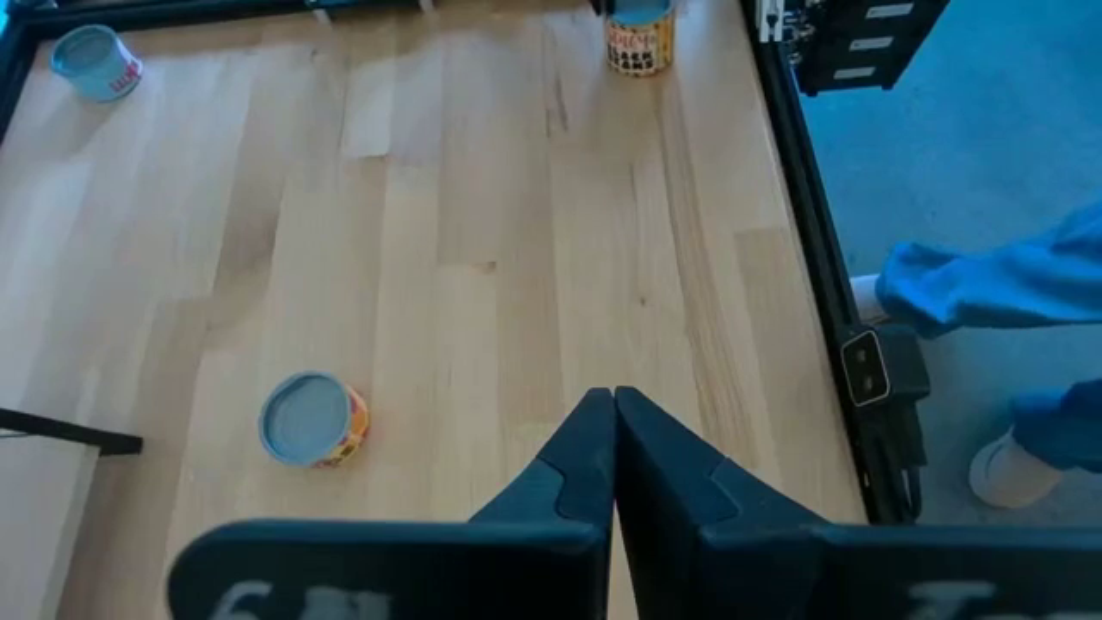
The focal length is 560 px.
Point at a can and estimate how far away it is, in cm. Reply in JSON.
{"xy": [315, 421], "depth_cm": 37.8}
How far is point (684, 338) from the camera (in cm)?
40.9
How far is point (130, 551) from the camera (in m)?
0.384
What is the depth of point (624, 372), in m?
0.403
